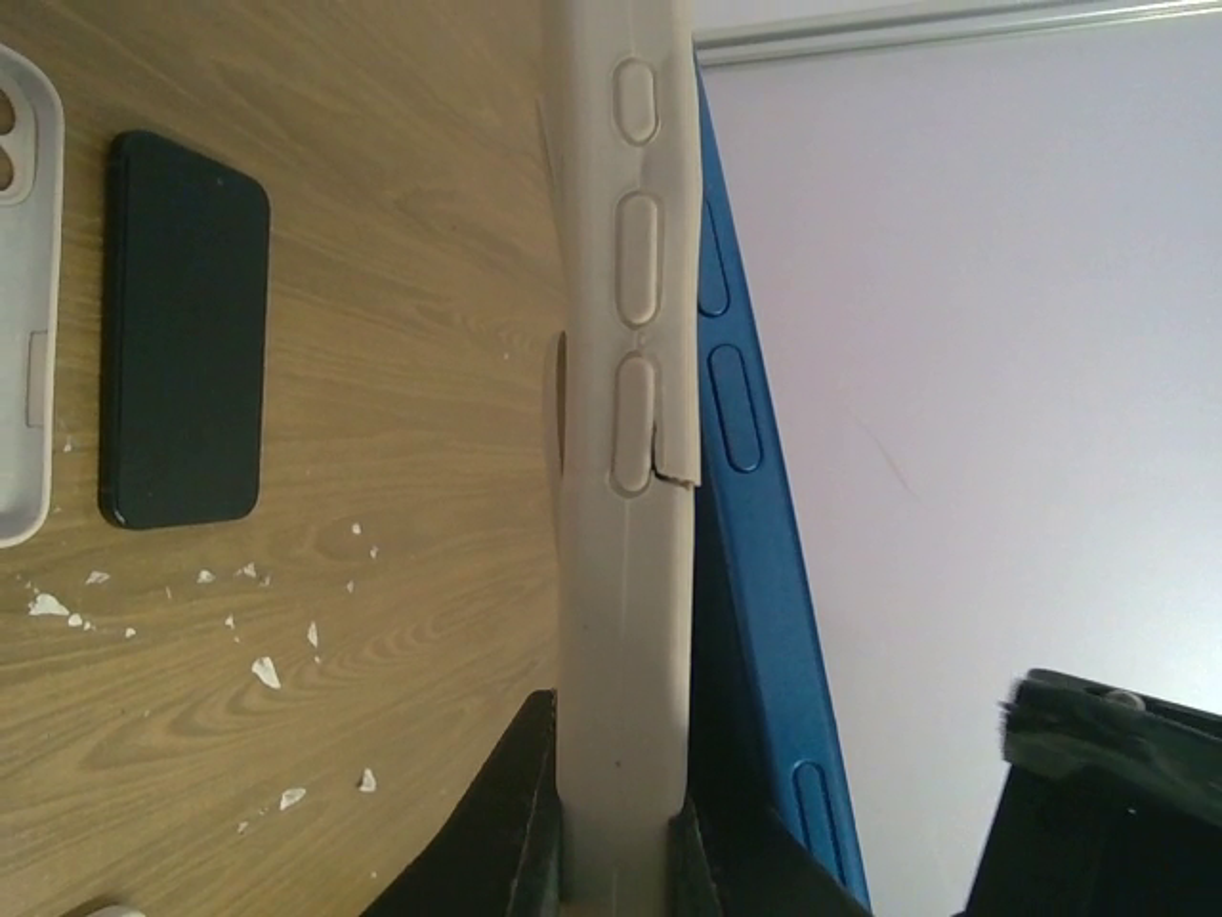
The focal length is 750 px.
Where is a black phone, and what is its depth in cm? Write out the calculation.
Position in the image: (188, 220)
Edge pixels: (176, 524), (190, 150)
Size in the image = sqrt((190 - 176)^2 + (524 - 150)^2) = 374 px
Real size ≈ 14.5 cm
Distance from the camera = focal length * real size / size in the image = 750 * 14.5 / 374 = 29.1 cm
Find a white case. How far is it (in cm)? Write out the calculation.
Position in the image: (31, 201)
Edge pixels: (32, 65), (32, 533)
Size in the image = 533 - 65 = 468 px
Real size ≈ 14.7 cm
Distance from the camera = focal length * real size / size in the image = 750 * 14.7 / 468 = 23.6 cm
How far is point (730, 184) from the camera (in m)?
0.762
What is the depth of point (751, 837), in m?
0.060
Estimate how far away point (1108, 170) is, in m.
0.667
